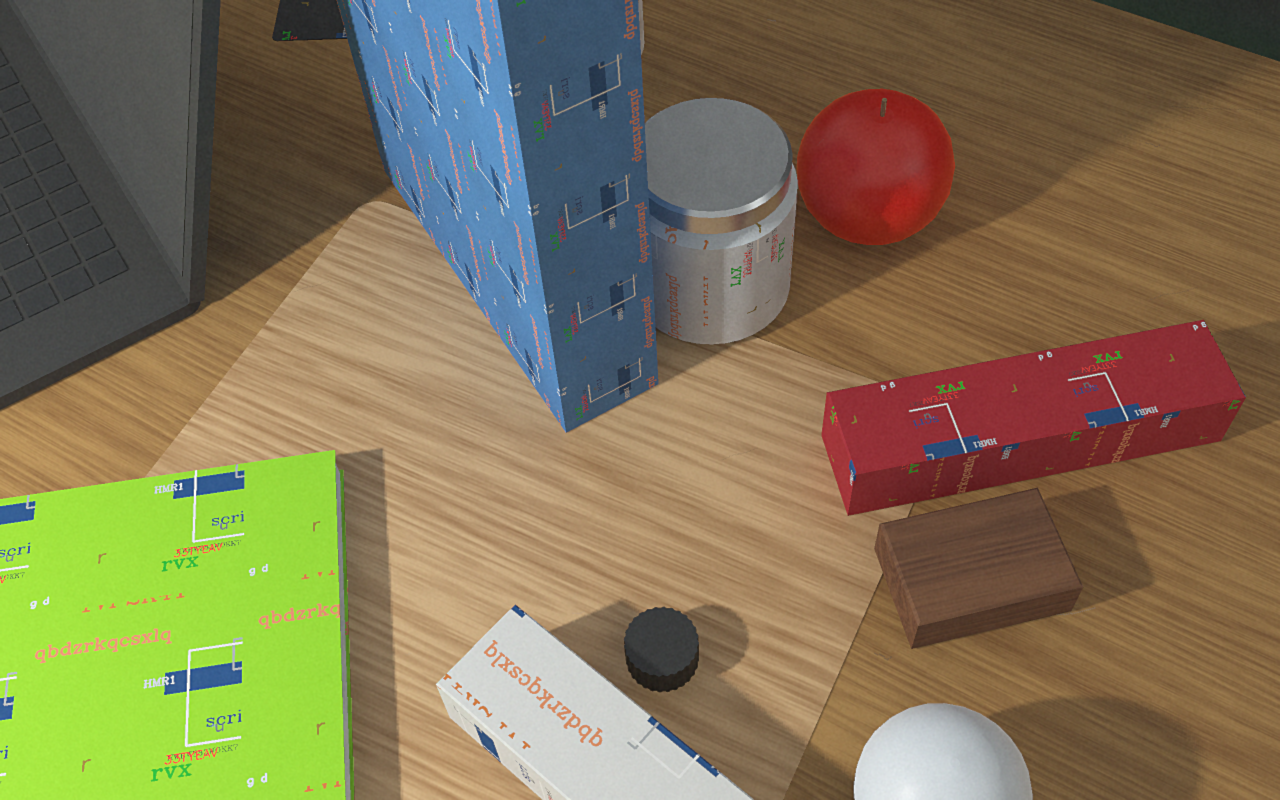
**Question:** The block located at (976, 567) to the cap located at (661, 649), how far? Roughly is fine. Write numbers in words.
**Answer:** Fourteen centimetres.

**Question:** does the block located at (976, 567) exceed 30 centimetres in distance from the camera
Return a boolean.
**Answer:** True

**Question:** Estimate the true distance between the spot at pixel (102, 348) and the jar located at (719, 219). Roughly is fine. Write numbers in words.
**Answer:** Thirty-two centimetres.

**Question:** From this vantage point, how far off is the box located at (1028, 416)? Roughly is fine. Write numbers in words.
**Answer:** Sixty-two centimetres.

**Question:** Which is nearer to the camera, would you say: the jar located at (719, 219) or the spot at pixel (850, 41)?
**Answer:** The jar located at (719, 219).

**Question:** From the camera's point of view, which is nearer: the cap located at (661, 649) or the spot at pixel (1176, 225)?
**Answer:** The cap located at (661, 649).

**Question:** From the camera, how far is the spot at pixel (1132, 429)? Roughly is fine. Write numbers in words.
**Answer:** Sixty-two centimetres.

